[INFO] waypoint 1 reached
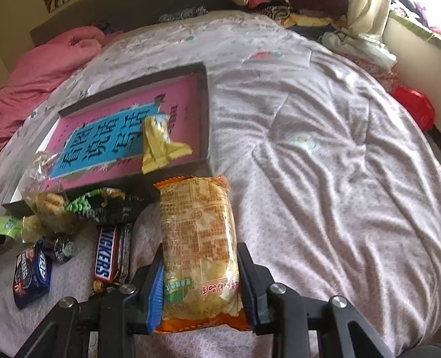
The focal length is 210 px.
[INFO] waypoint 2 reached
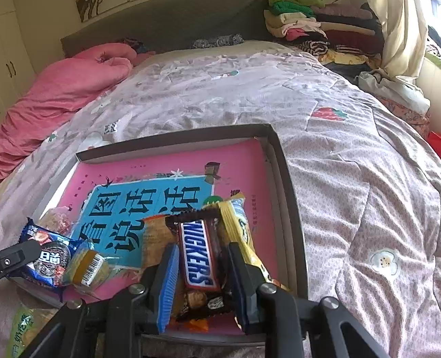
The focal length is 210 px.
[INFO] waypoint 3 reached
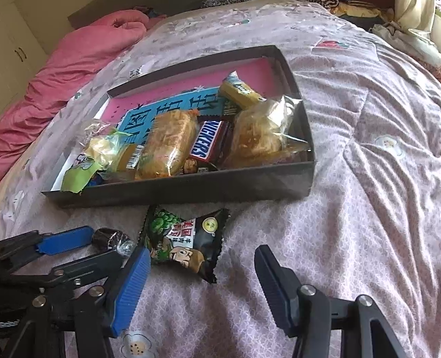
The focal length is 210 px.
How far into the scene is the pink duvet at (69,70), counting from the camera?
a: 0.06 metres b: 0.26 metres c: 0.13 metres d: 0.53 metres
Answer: d
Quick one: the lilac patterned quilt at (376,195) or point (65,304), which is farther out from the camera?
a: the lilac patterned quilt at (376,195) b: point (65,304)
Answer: a
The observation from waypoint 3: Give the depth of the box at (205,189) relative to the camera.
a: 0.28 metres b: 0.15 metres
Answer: b
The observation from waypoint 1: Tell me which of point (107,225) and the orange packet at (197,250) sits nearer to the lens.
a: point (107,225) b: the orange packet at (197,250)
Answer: b
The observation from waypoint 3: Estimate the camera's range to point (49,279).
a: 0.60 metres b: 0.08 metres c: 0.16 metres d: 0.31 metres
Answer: b
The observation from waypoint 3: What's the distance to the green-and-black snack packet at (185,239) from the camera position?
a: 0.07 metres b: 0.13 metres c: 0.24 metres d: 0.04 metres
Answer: b
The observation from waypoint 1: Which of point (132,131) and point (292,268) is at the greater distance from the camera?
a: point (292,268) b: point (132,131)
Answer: b
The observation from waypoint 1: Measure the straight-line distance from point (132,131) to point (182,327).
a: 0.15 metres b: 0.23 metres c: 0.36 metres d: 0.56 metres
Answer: b
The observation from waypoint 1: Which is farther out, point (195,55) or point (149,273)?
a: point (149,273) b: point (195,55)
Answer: b
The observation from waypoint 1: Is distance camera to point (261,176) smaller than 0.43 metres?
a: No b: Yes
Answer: b
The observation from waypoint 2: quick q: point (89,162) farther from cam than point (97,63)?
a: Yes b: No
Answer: b
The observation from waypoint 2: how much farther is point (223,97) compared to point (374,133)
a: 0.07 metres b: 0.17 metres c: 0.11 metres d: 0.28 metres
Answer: b
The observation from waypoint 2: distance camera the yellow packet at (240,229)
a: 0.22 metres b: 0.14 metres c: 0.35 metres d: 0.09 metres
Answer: b
